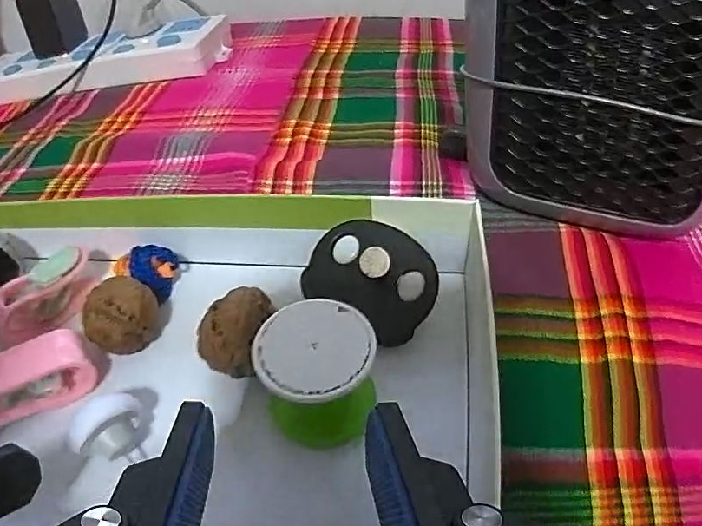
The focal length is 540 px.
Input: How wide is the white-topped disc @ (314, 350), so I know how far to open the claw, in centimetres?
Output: Around 3.4 centimetres.
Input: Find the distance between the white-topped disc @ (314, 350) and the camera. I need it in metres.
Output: Around 0.143 metres.
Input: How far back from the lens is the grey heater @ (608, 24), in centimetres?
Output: Around 14.1 centimetres.
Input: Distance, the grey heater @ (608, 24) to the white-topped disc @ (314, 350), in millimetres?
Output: Around 147 millimetres.
